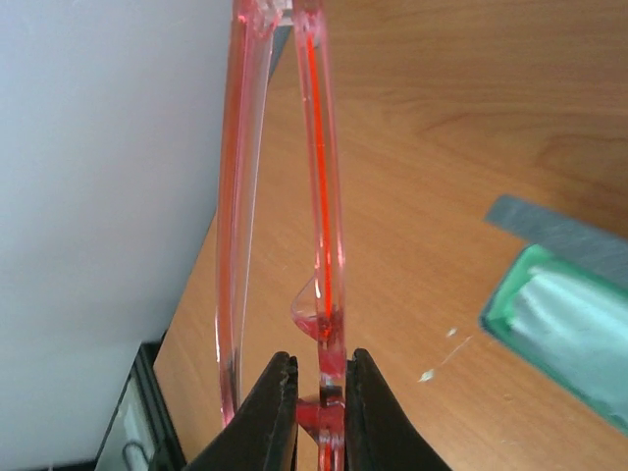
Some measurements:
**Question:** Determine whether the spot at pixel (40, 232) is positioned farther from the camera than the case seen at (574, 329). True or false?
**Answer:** True

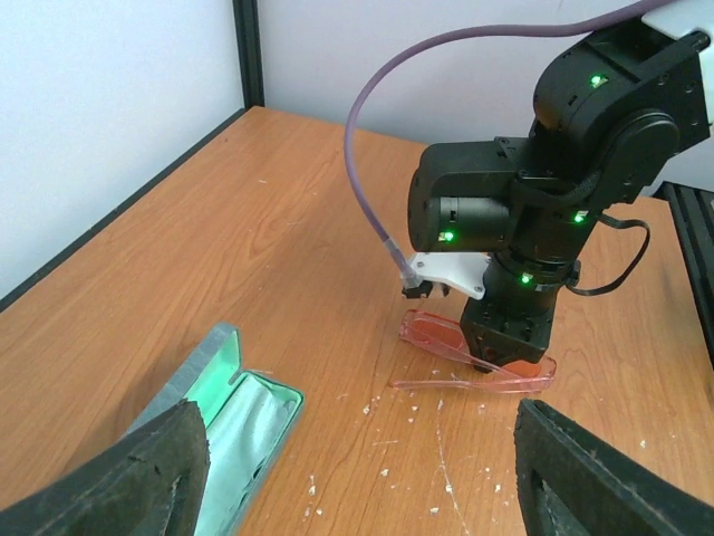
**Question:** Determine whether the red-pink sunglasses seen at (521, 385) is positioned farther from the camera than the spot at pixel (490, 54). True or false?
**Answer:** False

